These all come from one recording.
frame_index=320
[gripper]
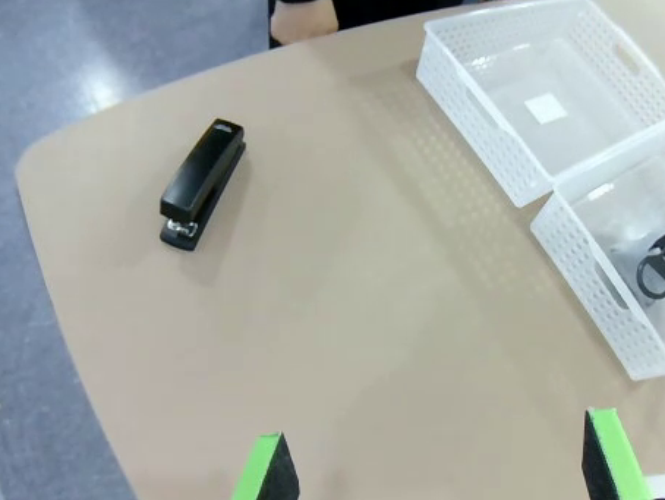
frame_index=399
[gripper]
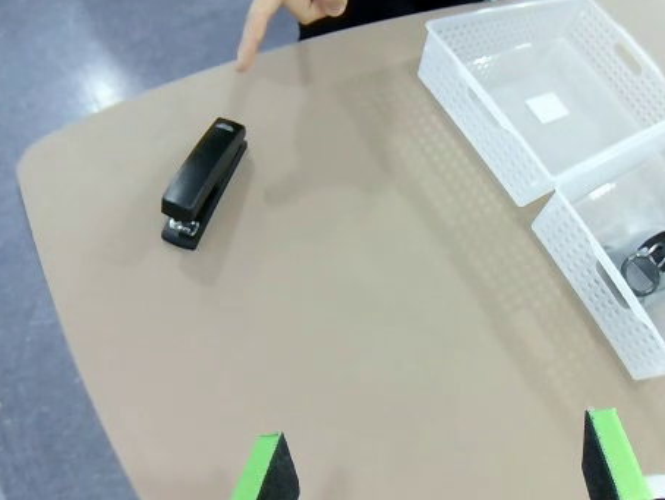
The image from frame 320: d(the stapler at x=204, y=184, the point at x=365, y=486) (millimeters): 272
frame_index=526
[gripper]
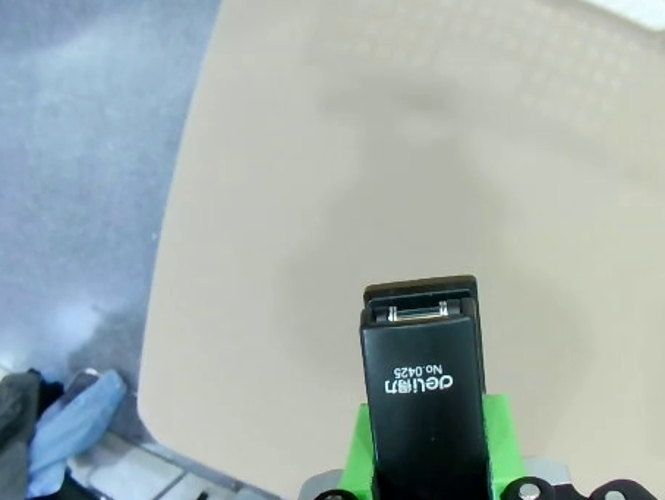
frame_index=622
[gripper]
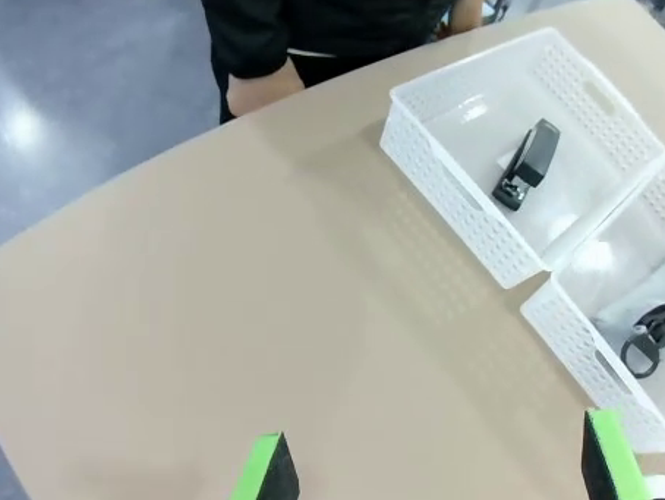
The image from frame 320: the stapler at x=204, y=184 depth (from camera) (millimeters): 421
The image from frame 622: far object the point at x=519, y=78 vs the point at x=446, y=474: point at x=519, y=78
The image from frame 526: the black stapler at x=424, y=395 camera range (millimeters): 119
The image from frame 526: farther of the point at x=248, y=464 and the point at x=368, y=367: point at x=248, y=464
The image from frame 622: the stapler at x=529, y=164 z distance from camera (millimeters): 493
